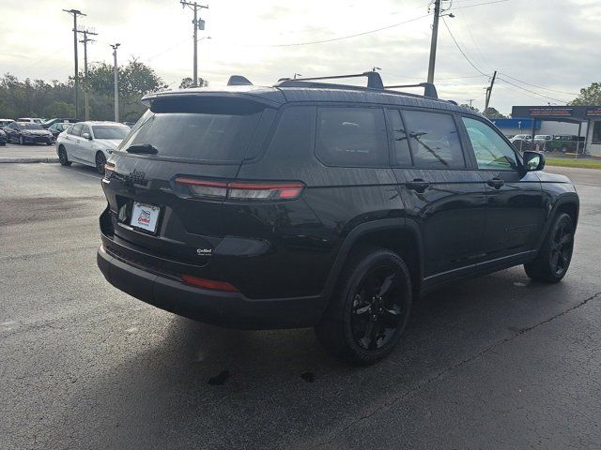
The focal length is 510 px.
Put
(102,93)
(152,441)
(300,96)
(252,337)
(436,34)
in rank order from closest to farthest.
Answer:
(152,441), (300,96), (252,337), (436,34), (102,93)

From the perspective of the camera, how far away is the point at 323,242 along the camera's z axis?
10.1 feet

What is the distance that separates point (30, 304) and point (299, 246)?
2883 mm

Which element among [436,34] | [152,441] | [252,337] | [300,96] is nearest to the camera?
[152,441]

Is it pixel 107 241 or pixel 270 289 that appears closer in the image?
pixel 270 289

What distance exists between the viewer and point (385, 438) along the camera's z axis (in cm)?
273

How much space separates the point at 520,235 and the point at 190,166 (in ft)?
11.2

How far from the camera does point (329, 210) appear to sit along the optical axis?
309 centimetres

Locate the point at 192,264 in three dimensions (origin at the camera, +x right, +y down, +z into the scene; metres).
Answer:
(-0.64, 0.24, 3.00)

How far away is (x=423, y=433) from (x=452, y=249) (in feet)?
5.70

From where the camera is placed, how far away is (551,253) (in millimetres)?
5527

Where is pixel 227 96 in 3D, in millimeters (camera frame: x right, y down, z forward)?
(-451, -800, 3152)

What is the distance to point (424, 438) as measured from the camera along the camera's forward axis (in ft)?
8.99

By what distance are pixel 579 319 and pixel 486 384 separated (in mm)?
1806

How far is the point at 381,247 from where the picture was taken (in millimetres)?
3588

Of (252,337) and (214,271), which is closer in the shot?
(214,271)

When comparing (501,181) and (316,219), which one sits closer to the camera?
(316,219)

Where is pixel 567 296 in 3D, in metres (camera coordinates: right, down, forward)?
(2.76, 0.74, 5.25)

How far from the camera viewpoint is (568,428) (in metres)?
2.88

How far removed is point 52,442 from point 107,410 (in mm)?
360

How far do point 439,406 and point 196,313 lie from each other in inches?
61.2

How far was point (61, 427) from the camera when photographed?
273cm

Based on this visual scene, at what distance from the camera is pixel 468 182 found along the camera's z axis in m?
4.20
